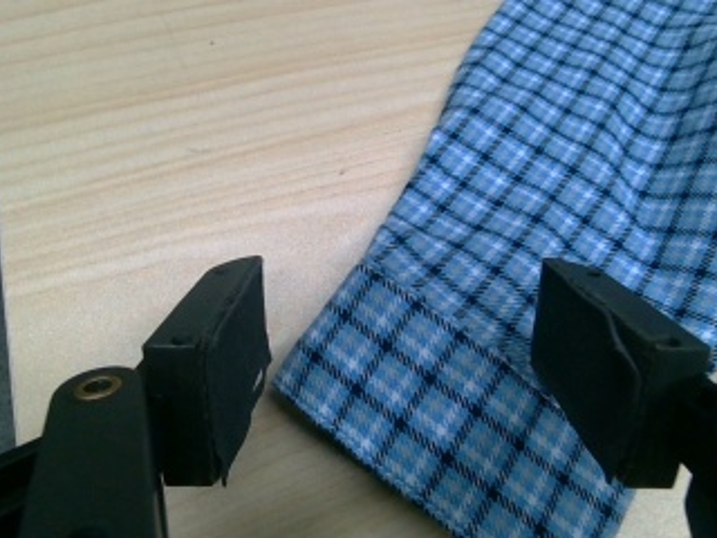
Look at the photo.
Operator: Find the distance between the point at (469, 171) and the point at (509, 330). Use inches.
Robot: 2.0in
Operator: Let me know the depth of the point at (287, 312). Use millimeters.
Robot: 120mm
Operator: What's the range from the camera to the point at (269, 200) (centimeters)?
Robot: 13.5cm
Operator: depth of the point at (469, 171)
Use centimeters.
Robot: 13.7cm
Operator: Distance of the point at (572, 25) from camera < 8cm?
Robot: No
